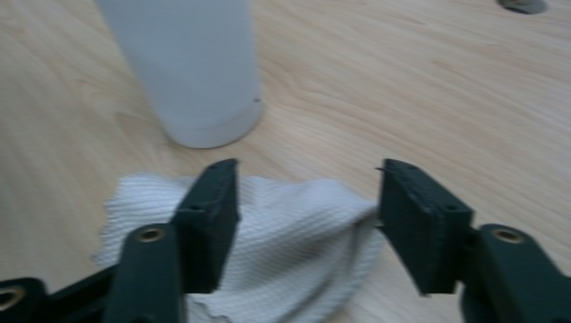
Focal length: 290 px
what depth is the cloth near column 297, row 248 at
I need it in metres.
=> That's 0.118 metres.
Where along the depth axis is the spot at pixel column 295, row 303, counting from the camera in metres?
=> About 0.127 metres.
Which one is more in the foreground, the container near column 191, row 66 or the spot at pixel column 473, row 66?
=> The nearer one is the container near column 191, row 66.
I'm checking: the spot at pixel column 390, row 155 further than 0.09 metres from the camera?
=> Yes
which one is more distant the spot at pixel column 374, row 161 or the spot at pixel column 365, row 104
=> The spot at pixel column 365, row 104 is the farther one.
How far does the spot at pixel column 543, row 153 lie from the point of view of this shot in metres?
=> Around 0.204 metres.
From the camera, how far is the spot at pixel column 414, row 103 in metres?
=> 0.239 metres from the camera.
